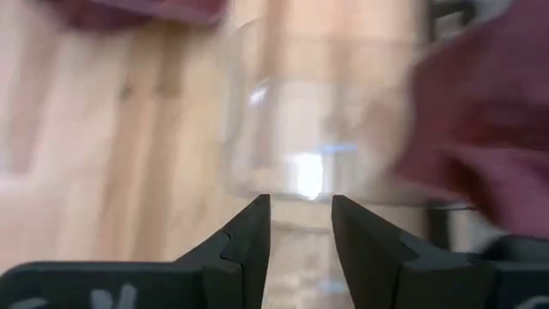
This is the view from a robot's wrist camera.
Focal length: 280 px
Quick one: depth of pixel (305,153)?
13.9 inches
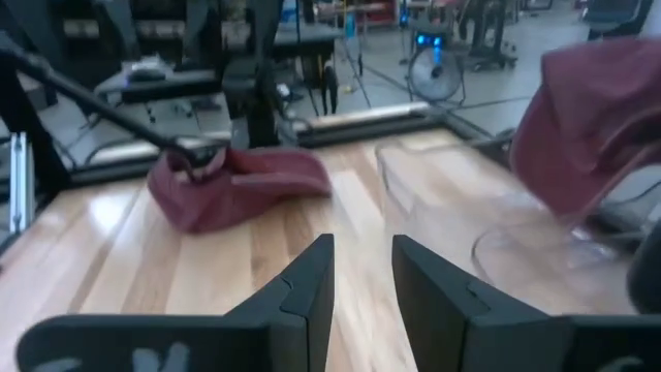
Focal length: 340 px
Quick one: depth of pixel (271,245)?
16.3 inches
